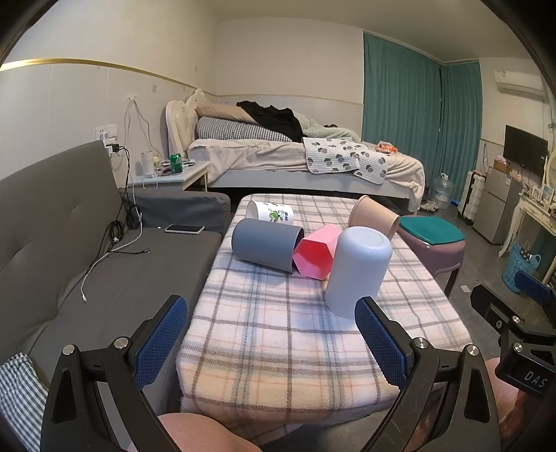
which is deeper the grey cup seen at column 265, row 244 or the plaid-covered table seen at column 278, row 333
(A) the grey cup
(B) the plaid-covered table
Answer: (A)
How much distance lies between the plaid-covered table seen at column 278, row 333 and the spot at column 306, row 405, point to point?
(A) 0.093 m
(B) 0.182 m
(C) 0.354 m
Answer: (A)
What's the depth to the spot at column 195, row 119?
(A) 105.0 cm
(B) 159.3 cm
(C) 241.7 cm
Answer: (B)
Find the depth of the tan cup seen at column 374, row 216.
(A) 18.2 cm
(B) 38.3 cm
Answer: (B)
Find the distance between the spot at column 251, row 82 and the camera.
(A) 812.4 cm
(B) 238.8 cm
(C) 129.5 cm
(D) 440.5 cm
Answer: (B)
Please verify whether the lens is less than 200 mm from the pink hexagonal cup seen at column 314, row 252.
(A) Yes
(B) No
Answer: (B)
